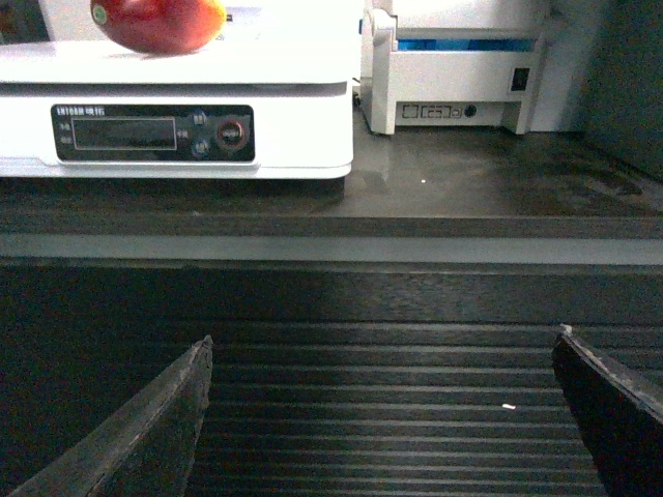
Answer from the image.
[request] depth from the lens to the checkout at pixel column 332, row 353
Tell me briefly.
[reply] Somewhere near 333 millimetres.
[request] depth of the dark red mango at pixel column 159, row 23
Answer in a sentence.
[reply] It's roughly 300 millimetres from the lens.
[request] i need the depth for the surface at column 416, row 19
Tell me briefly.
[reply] Around 397 millimetres.
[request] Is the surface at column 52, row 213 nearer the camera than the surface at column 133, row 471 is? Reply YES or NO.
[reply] NO
